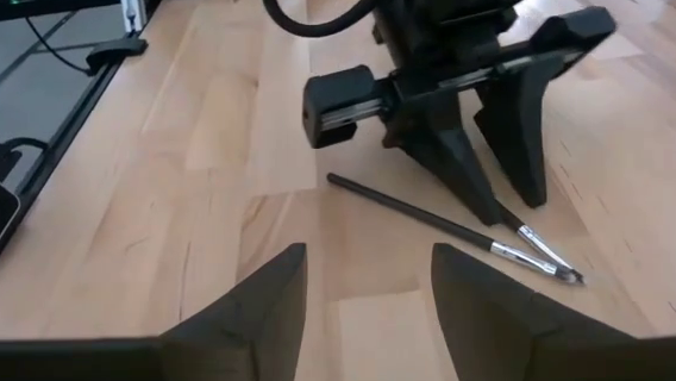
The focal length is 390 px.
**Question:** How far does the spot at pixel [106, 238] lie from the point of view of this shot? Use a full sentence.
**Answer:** The distance between the lens and the spot at pixel [106, 238] is 229mm.

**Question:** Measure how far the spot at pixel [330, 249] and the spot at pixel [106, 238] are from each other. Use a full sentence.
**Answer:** The spot at pixel [106, 238] lies at a distance from the spot at pixel [330, 249] of about 137mm.

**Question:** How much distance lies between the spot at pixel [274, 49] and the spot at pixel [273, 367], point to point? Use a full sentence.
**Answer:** distance from the spot at pixel [274, 49] to the spot at pixel [273, 367] is roughly 361mm

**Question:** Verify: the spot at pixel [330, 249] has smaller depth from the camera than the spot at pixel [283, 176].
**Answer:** Yes.

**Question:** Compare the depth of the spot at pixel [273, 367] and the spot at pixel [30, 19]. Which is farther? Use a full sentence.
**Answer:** As for the spot at pixel [273, 367] and the spot at pixel [30, 19], the farther away is the spot at pixel [30, 19].

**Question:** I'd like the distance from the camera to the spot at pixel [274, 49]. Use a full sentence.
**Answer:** The picture puts the spot at pixel [274, 49] at a depth of 382mm.

